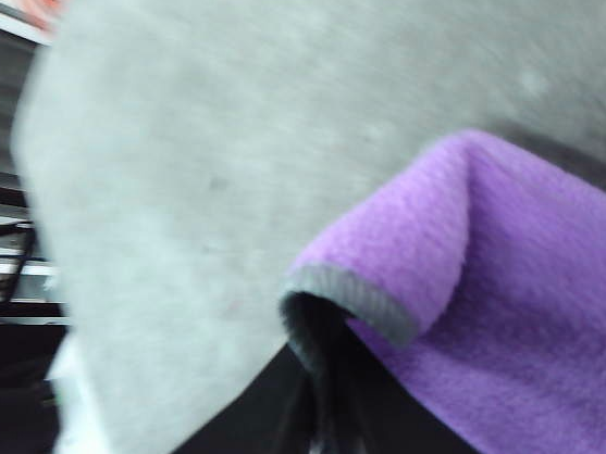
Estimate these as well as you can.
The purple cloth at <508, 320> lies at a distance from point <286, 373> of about 59 millimeters.
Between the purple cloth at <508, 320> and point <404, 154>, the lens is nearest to the purple cloth at <508, 320>.
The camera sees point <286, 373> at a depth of 96 millimeters.
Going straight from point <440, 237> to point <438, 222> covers 4 millimeters.
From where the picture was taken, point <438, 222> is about 112 millimeters away.
